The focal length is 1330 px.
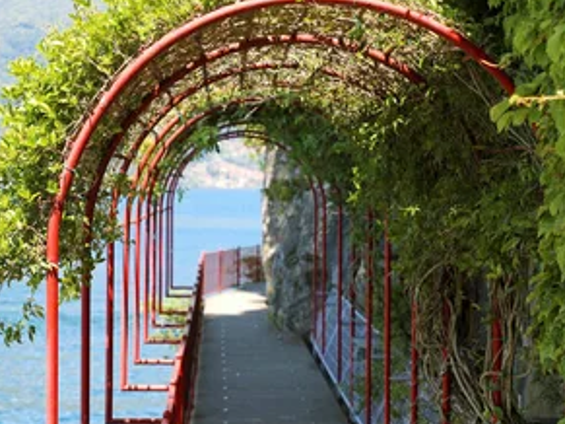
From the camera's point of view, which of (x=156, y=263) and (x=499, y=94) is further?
(x=156, y=263)

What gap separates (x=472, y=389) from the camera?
7.92 m

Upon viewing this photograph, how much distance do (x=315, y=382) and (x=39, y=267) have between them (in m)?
10.5

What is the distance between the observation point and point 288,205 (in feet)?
73.9

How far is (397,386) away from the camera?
10.6m

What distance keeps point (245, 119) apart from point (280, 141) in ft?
8.76

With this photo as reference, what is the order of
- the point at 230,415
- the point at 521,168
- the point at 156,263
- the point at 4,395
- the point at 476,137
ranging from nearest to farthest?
the point at 521,168 < the point at 476,137 < the point at 230,415 < the point at 156,263 < the point at 4,395

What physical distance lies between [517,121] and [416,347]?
14.4 feet

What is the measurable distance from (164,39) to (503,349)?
2.50 meters

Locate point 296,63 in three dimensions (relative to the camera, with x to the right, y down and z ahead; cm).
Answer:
(9, -104, 940)

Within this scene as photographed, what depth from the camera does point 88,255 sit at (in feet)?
22.6

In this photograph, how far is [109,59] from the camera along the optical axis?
630 centimetres

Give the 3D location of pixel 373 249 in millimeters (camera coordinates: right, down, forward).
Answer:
(739, 308, 10872)

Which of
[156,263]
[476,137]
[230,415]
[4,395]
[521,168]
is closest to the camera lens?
[521,168]

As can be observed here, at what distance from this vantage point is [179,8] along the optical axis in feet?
20.2

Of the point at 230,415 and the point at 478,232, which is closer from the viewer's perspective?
the point at 478,232

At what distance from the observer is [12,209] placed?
20.5 feet

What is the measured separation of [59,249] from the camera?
6456 millimetres

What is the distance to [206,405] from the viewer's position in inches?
575

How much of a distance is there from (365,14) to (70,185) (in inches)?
64.8

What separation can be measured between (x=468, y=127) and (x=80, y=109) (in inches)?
81.9

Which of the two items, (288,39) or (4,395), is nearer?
(288,39)

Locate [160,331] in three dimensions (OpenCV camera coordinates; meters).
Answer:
(-2.27, 2.22, 24.65)
